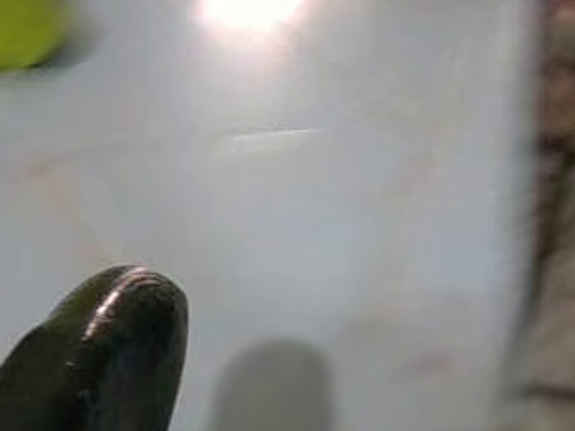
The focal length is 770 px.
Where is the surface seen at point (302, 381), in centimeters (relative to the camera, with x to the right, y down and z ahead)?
(0.3, 3.3, 15.2)

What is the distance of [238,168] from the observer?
0.221 m

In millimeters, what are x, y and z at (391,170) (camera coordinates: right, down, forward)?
(32, -14, 232)

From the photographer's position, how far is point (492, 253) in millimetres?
200

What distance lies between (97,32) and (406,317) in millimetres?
162

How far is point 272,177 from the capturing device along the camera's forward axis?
22.0 centimetres

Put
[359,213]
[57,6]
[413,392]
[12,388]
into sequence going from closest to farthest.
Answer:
[12,388]
[413,392]
[359,213]
[57,6]

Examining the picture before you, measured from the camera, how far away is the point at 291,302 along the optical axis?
17.4cm

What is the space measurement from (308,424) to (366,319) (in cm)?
3.6

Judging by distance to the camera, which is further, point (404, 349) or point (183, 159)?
point (183, 159)

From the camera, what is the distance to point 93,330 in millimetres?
81

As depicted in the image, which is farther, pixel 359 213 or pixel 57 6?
pixel 57 6

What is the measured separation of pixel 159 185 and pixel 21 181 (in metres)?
0.033

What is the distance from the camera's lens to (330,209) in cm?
21.0

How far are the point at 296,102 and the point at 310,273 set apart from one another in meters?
0.097

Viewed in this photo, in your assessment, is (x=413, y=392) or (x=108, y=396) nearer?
(x=108, y=396)

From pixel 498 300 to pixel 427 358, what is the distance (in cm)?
3.3

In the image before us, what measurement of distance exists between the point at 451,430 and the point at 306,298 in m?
0.047

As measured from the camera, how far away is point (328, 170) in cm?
22.8

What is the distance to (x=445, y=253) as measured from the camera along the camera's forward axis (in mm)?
197

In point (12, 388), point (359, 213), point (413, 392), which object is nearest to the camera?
point (12, 388)

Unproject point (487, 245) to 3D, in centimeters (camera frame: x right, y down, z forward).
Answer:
(5.4, 0.8, 20.4)

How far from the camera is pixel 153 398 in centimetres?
8.9
